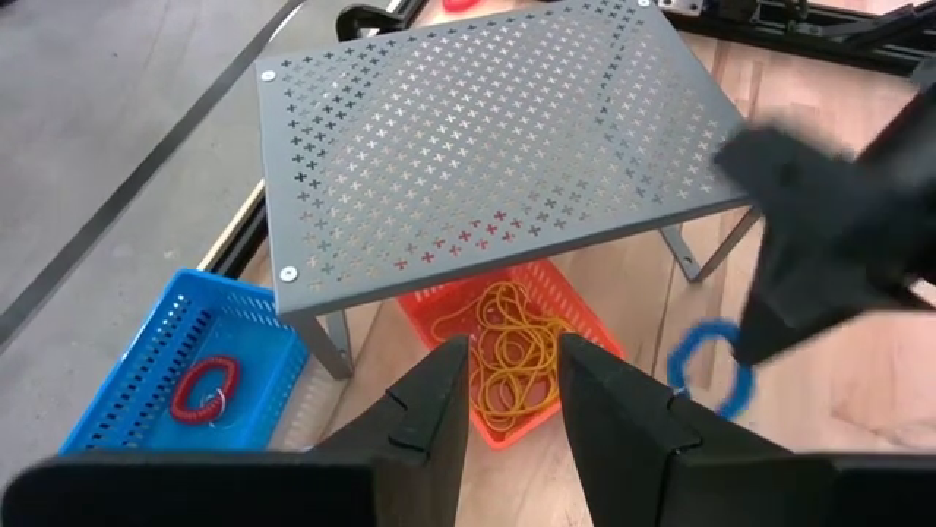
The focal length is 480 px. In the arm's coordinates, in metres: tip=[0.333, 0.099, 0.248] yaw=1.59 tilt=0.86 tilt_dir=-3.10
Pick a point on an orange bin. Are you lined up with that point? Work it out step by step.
Orange bin: at (506, 360)
Going straight down, the gripper lands at: (496, 473)
Offset right in the image ~ 0.010 m
Offset up in the image ~ 0.079 m
Image right, in the arm's axes = (cos(yaw), sin(yaw)) = (cos(1.59), sin(1.59)) = (-0.019, 1.000)
Image up, in the arm's axes = (-sin(yaw), cos(yaw)) = (-1.000, -0.019)
Move = offset right * image right + offset up * image up = 0.010 * (-0.019, 1.000) + 0.079 * (-1.000, -0.019) = (-0.079, 0.008) m
New position = tip + move = (0.333, 0.099) + (-0.079, 0.008) = (0.254, 0.107) m
Length of the move = sqrt((-0.079)**2 + 0.008**2) = 0.079 m
Lined up (within 0.02 m)? 0.079 >= 0.02, so no
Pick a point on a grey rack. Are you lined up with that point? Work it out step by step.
Grey rack: at (483, 148)
Going straight down, the gripper lands at: (496, 473)
Offset right in the image ~ -0.007 m
Offset up in the image ~ 0.177 m
Image right, in the arm's axes = (cos(yaw), sin(yaw)) = (cos(1.59), sin(1.59)) = (-0.019, 1.000)
Image up, in the arm's axes = (-sin(yaw), cos(yaw)) = (-1.000, -0.019)
Move = offset right * image right + offset up * image up = -0.007 * (-0.019, 1.000) + 0.177 * (-1.000, -0.019) = (-0.177, -0.010) m
New position = tip + move = (0.333, 0.099) + (-0.177, -0.010) = (0.156, 0.089) m
Length of the move = sqrt((-0.177)**2 + (-0.010)**2) = 0.177 m
Lined up (within 0.02 m)? 0.177 >= 0.02, so no
